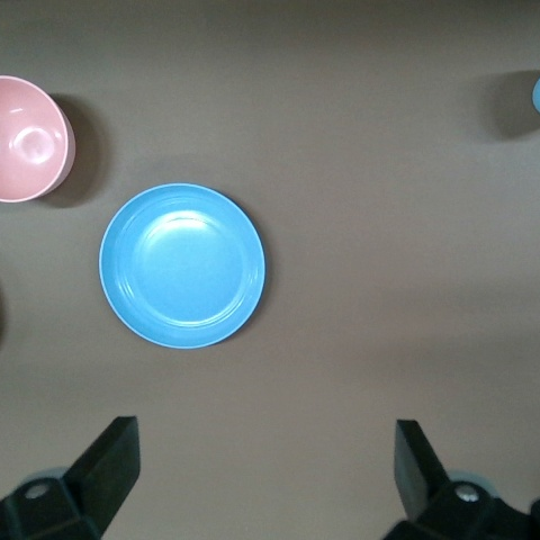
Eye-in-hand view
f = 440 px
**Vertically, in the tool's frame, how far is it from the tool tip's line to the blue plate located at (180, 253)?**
38 mm up.

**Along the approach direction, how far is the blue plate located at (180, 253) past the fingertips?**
380 mm.

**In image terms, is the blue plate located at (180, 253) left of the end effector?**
Yes.

